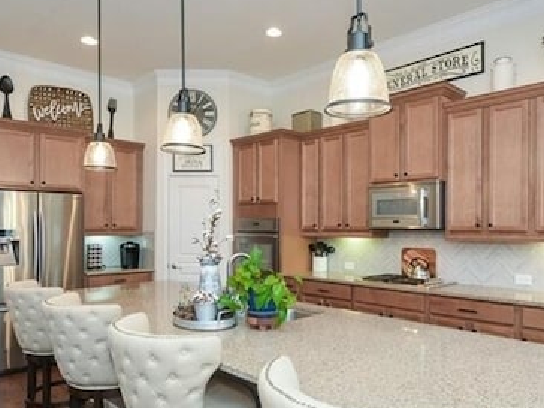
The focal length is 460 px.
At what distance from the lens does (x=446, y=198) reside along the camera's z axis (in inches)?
149

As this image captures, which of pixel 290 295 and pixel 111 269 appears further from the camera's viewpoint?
pixel 111 269

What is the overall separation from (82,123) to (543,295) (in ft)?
16.7

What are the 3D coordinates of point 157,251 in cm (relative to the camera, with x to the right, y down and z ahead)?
(-133, 57, 547)

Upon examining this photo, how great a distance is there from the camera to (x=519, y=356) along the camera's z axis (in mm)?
1720

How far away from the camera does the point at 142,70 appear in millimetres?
5627

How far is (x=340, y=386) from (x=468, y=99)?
2915mm

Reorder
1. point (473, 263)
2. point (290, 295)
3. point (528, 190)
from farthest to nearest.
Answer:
point (473, 263)
point (528, 190)
point (290, 295)

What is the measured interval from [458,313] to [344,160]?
187cm

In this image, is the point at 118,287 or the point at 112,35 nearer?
the point at 118,287

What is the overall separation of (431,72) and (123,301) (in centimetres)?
328

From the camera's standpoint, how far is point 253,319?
7.30 ft

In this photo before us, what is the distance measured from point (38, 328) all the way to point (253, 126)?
127 inches

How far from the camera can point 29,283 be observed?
3.43 meters

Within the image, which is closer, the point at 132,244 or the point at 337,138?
the point at 337,138

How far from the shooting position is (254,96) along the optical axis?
5864 millimetres

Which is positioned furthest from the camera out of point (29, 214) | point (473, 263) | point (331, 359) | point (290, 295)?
point (29, 214)

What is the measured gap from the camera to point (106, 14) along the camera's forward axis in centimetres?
416

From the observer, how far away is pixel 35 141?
4.86 m

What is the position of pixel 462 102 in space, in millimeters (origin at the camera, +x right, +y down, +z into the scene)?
(1509, -795, 3639)

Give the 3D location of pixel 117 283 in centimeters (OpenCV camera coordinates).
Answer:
(-177, 92, 538)

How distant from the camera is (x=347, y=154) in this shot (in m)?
4.56

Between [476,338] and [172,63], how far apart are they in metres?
4.47
